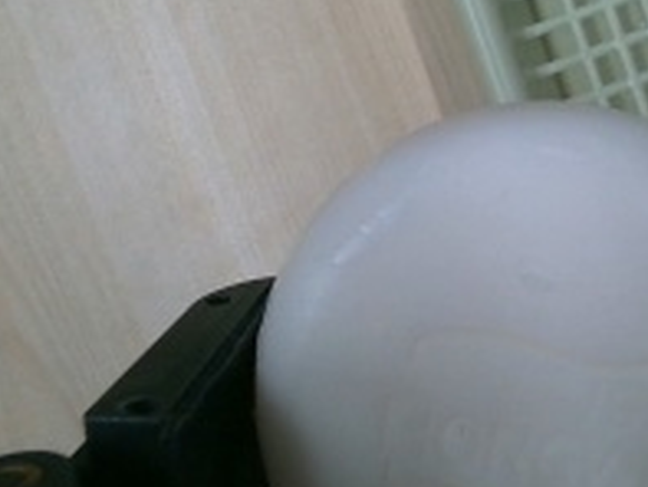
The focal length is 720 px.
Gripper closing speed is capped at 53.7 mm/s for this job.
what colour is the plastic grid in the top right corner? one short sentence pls The plastic grid is pale green.
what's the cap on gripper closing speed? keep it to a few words 53.7 mm/s
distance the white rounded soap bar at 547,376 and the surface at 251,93 15.2 cm
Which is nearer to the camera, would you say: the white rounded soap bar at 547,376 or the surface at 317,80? The white rounded soap bar at 547,376
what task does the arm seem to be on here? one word grasping
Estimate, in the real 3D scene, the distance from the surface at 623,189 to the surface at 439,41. 13.5 cm
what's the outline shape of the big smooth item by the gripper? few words rounded, with a curved edge
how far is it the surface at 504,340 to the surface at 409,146 2.2 cm
